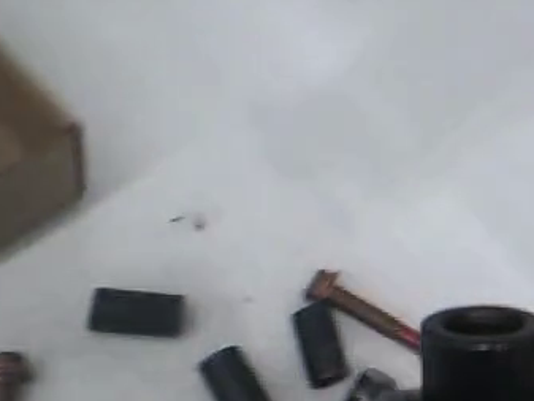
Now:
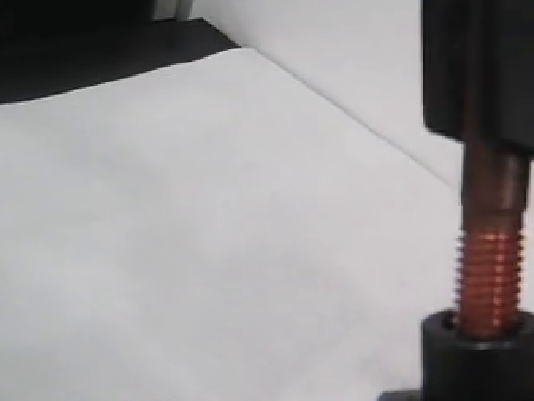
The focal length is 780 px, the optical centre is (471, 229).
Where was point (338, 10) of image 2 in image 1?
out of view
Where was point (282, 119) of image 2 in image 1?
out of view
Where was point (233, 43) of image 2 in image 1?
out of view
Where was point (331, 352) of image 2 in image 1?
[518, 80]
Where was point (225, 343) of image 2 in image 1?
[401, 65]
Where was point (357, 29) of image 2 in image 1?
out of view
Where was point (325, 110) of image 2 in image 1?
out of view
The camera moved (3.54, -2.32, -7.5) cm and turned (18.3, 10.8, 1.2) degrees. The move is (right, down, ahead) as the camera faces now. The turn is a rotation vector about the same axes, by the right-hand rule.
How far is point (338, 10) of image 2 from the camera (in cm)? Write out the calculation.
In image 1: out of view, so can't triangulate
Estimated depth ~ 72.9 cm
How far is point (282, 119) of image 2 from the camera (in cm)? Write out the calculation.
In image 1: out of view, so can't triangulate
Estimated depth ~ 72.3 cm
